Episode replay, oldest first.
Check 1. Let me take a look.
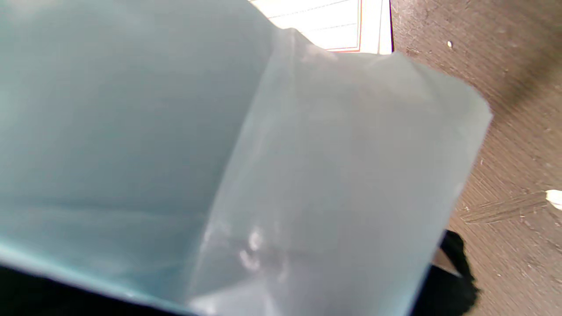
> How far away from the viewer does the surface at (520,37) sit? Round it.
About 4 inches.
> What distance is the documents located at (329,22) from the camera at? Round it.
I'd estimate 8 inches.
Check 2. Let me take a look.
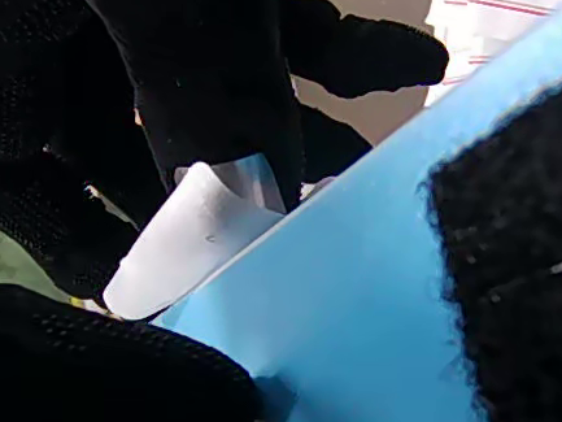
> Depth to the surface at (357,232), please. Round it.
Close to 3 inches.
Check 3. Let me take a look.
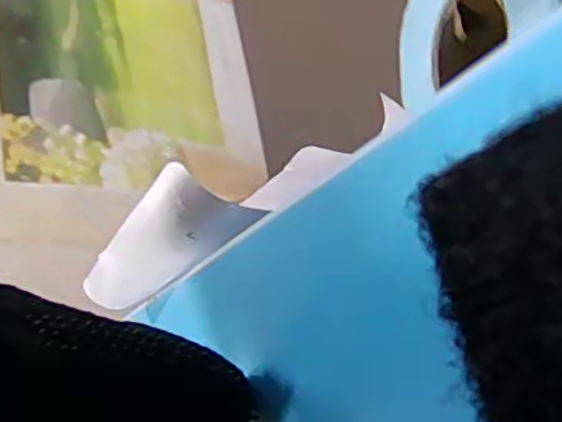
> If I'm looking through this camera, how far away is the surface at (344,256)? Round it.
Close to 3 inches.
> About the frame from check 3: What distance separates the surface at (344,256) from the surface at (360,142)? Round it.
Roughly 14 inches.
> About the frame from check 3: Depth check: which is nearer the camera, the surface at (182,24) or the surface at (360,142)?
The surface at (360,142), I think.
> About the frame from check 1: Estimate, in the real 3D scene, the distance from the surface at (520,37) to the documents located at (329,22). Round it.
They're about 5 inches apart.
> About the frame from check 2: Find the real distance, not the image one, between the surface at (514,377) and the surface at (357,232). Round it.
I'd say 1 inch.
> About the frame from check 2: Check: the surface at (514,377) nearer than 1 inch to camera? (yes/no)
no
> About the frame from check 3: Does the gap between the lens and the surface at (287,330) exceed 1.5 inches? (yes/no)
yes
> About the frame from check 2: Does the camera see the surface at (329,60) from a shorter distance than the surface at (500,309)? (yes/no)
no
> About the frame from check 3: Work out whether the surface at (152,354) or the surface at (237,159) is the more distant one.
the surface at (237,159)
